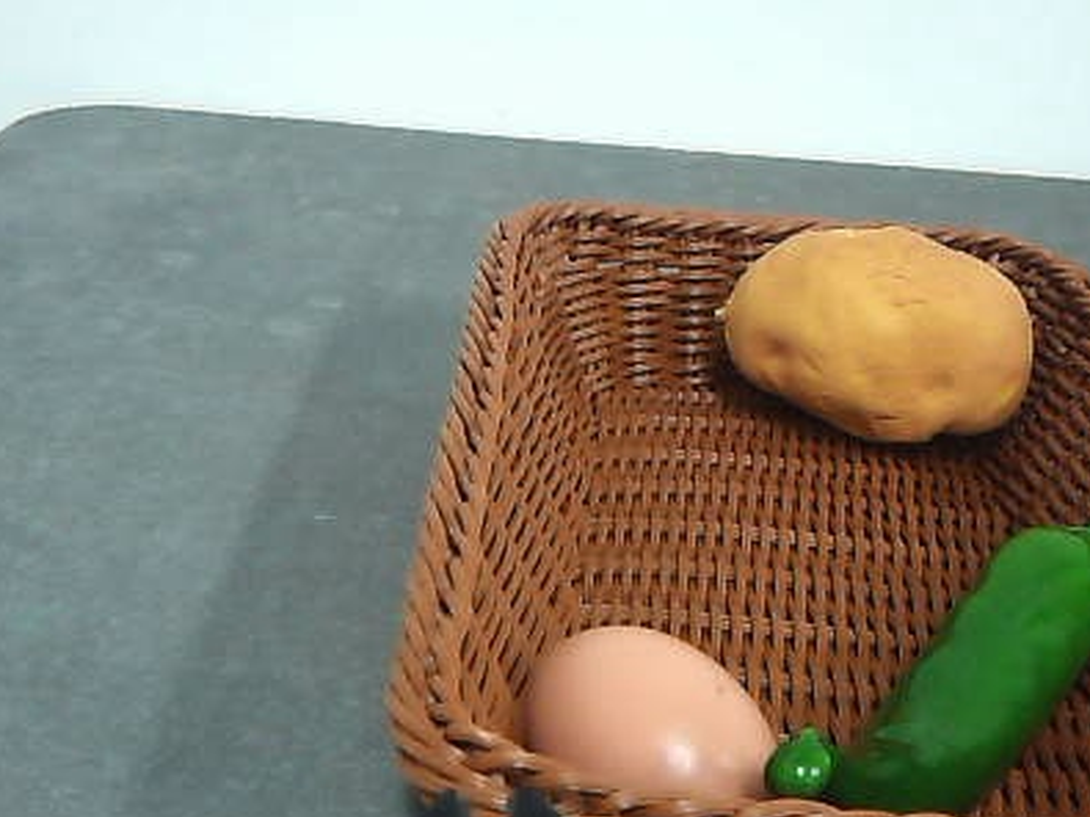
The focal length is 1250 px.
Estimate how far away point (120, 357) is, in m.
0.454
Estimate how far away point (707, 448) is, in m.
0.404
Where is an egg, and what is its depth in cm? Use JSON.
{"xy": [630, 705], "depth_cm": 24.3}
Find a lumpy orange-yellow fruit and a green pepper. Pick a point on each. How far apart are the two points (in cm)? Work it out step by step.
Lumpy orange-yellow fruit: at (889, 332), depth ≈ 37.1 cm
Green pepper: at (981, 691), depth ≈ 26.5 cm
Difference in the image plane ≈ 9.3 cm
Depth difference = 37.1 - 26.5 = 10.6 cm
Straight-line distance = sqrt(difference in the image plane^2 + depth difference^2) = sqrt(9.3^2 + 10.6^2) = 14.1 cm
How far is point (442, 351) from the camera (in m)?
0.476
